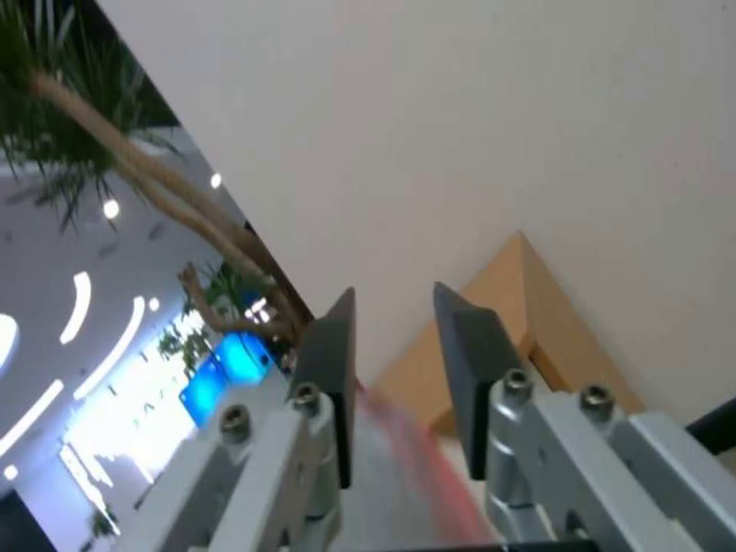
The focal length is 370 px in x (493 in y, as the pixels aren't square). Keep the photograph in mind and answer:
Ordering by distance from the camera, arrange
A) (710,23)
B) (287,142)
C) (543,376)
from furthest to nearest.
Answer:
(287,142) > (710,23) > (543,376)

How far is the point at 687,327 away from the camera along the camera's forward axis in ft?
2.08

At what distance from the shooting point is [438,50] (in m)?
0.65

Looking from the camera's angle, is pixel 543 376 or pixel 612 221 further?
pixel 612 221

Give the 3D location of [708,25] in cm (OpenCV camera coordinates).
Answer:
(49.9, -27.4, 53.8)

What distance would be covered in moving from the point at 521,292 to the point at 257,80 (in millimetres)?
613

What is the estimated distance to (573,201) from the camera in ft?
2.10

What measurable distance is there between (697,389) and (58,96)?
1.62 metres

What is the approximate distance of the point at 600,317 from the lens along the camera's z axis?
26.35 inches

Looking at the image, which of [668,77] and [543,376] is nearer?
[543,376]

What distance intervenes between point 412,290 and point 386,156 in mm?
209

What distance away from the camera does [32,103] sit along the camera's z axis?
1.13 metres

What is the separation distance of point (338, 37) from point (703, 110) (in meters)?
0.60

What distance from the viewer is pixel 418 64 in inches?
26.26

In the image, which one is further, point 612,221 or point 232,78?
point 232,78

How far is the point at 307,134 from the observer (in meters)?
0.76

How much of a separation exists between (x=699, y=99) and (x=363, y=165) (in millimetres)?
545

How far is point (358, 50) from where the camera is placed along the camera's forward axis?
2.273ft

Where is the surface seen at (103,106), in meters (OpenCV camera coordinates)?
(-1.026, -0.498, 1.447)

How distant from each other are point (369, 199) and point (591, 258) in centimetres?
41.3

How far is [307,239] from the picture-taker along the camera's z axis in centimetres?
81.8

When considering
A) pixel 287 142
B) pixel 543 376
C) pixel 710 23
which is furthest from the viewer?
pixel 287 142

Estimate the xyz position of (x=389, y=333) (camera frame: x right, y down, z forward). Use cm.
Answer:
(4.8, 9.1, 80.5)
